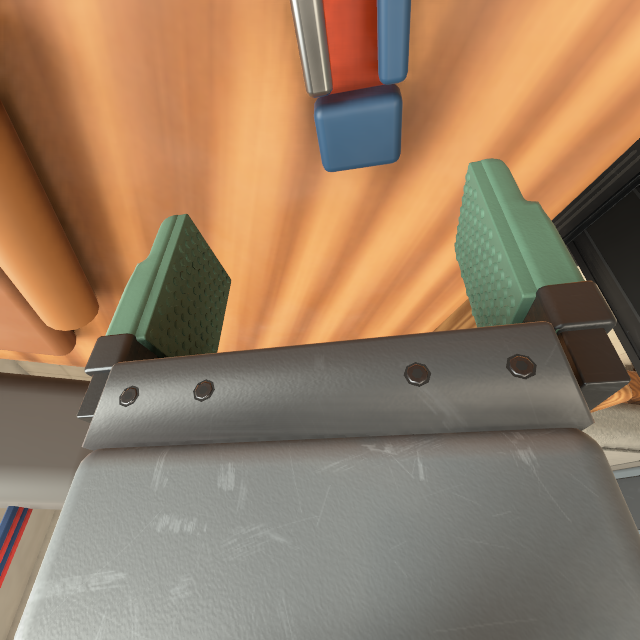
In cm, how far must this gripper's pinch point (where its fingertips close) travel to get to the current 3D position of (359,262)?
10.6

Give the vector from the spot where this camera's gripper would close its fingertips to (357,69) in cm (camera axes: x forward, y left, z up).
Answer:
(0.0, -1.1, 6.1)

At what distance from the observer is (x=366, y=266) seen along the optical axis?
233 millimetres

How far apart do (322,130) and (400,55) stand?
0.118ft

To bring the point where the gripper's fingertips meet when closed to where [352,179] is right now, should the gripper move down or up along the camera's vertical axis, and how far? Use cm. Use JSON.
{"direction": "up", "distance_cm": 4.0}

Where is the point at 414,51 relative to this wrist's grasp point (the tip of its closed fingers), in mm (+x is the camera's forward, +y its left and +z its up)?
(3, -34, 71)

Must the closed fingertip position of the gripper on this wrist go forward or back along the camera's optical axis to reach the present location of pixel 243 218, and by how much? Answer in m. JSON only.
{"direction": "forward", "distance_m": 0.072}

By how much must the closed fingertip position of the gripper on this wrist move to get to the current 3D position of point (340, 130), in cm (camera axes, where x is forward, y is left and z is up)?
(0.5, -0.5, 4.1)

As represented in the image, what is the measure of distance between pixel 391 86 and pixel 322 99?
0.086 feet

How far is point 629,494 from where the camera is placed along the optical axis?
1.405 ft

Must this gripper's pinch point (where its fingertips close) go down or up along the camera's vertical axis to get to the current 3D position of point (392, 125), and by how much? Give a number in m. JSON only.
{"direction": "up", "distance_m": 0.042}

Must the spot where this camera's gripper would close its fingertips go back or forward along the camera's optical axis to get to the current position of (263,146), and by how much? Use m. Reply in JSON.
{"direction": "forward", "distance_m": 0.035}

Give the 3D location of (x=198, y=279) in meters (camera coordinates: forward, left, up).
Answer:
(0.123, 0.044, 0.015)

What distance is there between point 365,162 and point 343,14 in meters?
0.05

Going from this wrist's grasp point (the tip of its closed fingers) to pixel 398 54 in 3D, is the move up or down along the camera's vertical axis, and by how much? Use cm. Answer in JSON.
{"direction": "up", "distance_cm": 5.3}

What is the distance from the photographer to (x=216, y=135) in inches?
6.22

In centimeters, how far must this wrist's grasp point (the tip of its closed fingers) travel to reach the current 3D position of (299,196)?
7.0

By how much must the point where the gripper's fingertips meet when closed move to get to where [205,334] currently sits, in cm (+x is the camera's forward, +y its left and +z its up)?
(-0.5, 4.4, -3.9)

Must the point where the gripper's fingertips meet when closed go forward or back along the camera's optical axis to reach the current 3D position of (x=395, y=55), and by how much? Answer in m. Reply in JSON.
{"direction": "back", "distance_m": 0.017}

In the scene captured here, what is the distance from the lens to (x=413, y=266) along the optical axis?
233 mm
